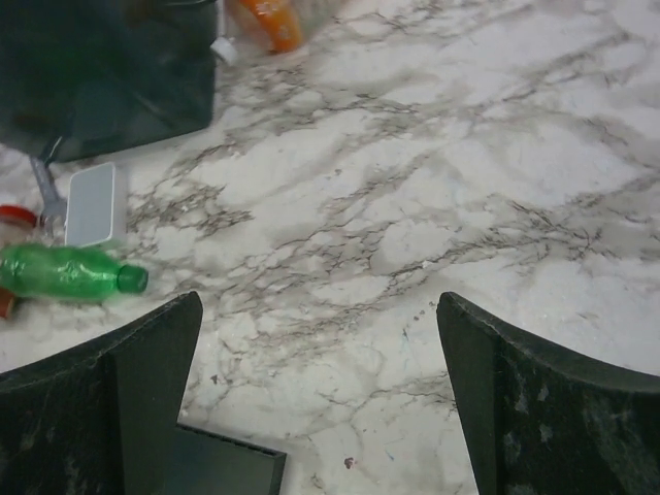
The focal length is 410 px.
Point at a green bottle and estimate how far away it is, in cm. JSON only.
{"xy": [35, 270], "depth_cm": 42.8}
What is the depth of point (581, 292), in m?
0.330
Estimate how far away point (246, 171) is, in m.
0.456
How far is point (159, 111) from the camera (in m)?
0.435
